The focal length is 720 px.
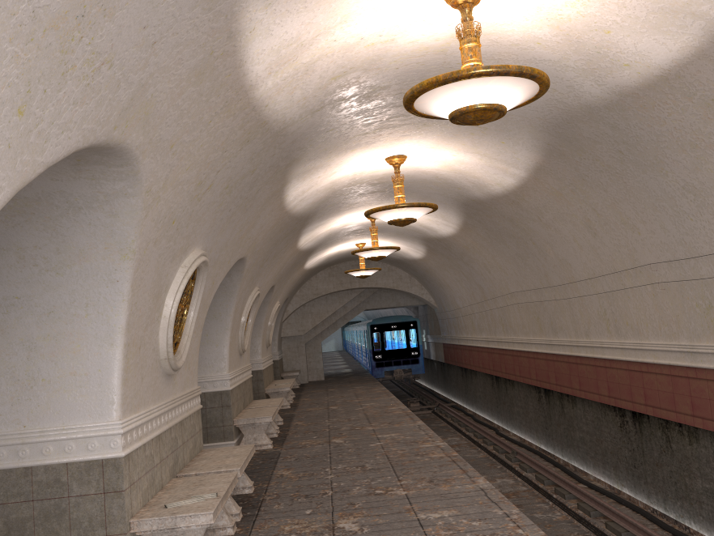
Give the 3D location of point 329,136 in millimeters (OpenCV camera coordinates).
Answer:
(-292, -1421, 7740)

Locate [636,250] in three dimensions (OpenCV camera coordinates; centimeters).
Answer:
(334, -21, 853)

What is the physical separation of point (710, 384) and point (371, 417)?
7.45 meters

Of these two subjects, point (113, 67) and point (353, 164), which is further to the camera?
point (353, 164)

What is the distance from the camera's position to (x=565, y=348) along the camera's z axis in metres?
12.1

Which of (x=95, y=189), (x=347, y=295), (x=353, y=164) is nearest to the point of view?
(x=95, y=189)

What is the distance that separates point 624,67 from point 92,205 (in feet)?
13.9

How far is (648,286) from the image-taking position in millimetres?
8625

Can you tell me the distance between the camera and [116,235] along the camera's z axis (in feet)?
16.1

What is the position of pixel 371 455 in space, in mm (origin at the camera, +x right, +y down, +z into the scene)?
(195, 2562, 9850)

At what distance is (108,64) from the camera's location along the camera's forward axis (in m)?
3.26

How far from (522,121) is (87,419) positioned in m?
5.23

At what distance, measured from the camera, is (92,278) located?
5.12 meters

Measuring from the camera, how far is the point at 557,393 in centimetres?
1315

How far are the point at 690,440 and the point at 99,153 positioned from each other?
736cm

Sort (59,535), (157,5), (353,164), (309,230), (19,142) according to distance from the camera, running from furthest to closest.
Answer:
(309,230) → (353,164) → (59,535) → (157,5) → (19,142)

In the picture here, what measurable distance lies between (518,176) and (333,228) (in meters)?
6.14

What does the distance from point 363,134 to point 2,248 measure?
14.4 feet

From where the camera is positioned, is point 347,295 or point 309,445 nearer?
point 309,445

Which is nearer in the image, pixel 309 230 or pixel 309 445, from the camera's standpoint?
pixel 309 445

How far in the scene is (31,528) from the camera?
5.18 m

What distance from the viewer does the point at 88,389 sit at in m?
5.28

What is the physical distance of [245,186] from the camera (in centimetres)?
720
